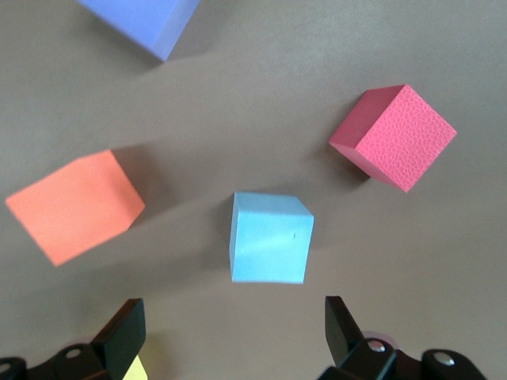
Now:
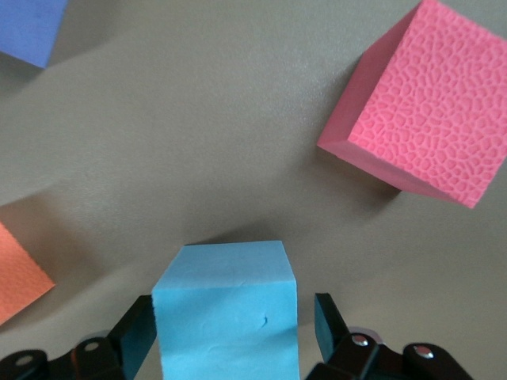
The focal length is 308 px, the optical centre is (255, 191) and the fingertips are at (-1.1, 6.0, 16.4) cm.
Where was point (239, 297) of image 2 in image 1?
[283, 222]
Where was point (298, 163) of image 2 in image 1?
[314, 151]
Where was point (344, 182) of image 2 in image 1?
[340, 167]
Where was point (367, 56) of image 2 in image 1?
[367, 96]
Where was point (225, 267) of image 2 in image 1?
[271, 206]
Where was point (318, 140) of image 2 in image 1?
[329, 139]
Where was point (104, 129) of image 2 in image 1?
[197, 110]
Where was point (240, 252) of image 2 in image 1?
[274, 200]
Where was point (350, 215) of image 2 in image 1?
[339, 188]
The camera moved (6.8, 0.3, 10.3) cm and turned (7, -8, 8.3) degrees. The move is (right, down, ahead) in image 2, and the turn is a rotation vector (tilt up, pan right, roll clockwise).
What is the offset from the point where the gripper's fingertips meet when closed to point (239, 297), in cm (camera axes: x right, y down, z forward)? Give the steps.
Same point in image 1: (283, 222)
Lens distortion: small
Corrected for the turn = (283, 222) rotated by (-7, 8, -8.3) degrees = (335, 254)
Parallax in x = 335 - 239 = 96 px
Pixels from centre = 335 - 255 = 80 px
Depth = (focal length * move right - pixels from centre * move ahead) / parallax = (308 * 6.8 - 80 * 10.3) / 96 = (2094.4 - 824) / 96 = 1270.4 / 96 = 13.2 cm
Right of the camera = (x - centre x) * depth / focal length = (239 - 255) * 13.2 / 308 = -0.7 cm
Down from the camera = (y - centre y) * depth / focal length = (297 - 191) * 13.2 / 308 = 4.5 cm
From the fingertips = (right, down, depth) - fingertips = (-0.7, 4.5, 13.2) - (-1.1, 6.0, 16.4) = (0.4, -1.5, -3.2) cm
If I closed now, would that point be between the fingertips? maybe
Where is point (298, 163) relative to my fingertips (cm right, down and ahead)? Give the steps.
Same point in image 1: (314, 151)
Lens distortion: small
Corrected for the turn = (314, 151) rotated by (-7, 8, -8.3) degrees = (355, 177)
Parallax in x = 355 - 298 = 57 px
Pixels from centre = 355 - 255 = 100 px
Depth = (focal length * move right - pixels from centre * move ahead) / parallax = (308 * 6.8 - 100 * 10.3) / 57 = (2094.4 - 1030) / 57 = 1064.4 / 57 = 18.7 cm
Right of the camera = (x - centre x) * depth / focal length = (298 - 255) * 18.7 / 308 = 2.6 cm
Down from the camera = (y - centre y) * depth / focal length = (163 - 191) * 18.7 / 308 = -1.7 cm
From the fingertips = (right, down, depth) - fingertips = (2.6, -1.7, 18.7) - (-1.1, 6.0, 16.4) = (3.7, -7.7, 2.3) cm
If I closed now, would that point be between the fingertips? no
